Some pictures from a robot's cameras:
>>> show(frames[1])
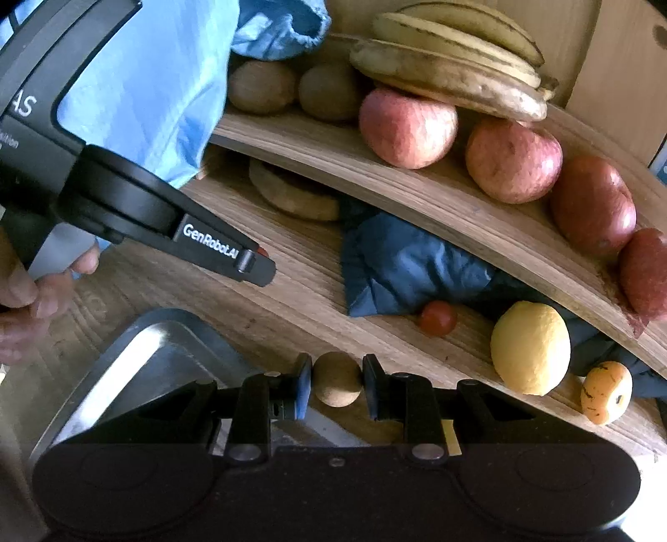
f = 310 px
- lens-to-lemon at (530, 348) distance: 15.5 cm
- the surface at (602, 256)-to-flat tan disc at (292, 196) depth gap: 8.7 cm
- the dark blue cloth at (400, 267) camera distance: 19.6 cm
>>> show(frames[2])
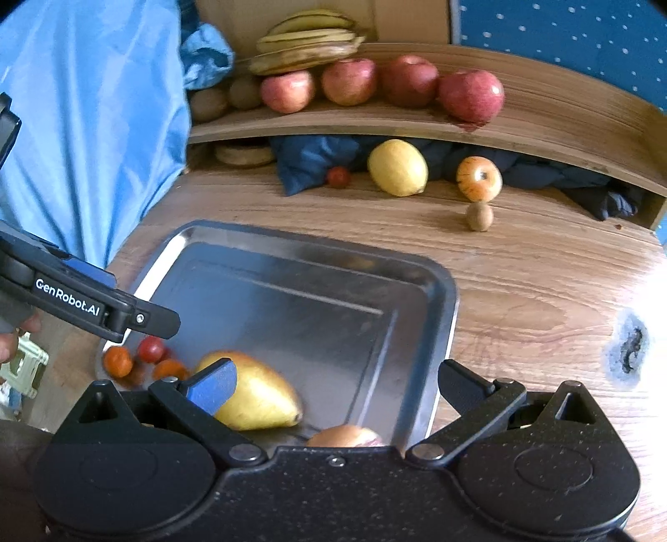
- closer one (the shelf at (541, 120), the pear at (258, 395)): the pear
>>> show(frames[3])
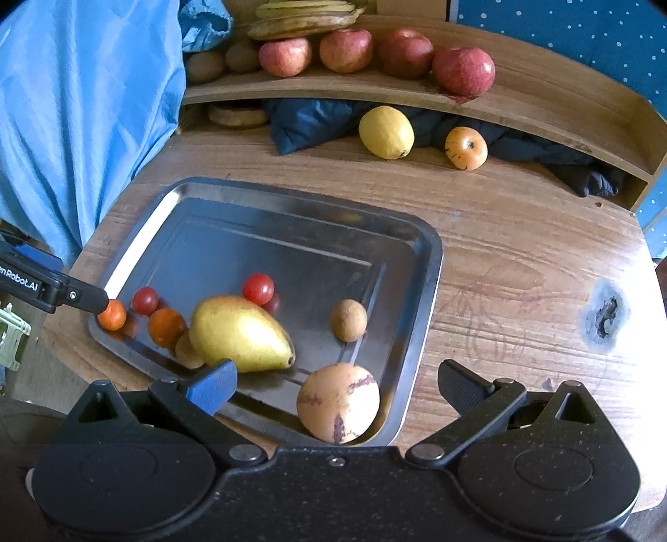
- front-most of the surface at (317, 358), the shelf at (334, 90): the surface at (317, 358)
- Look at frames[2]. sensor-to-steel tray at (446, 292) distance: 22.6 cm
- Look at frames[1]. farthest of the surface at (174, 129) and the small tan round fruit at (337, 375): the surface at (174, 129)
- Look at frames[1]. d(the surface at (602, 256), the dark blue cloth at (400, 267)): 14.5 cm
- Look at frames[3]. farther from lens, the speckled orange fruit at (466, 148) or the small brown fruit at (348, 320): the speckled orange fruit
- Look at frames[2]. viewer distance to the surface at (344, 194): 32.9 cm
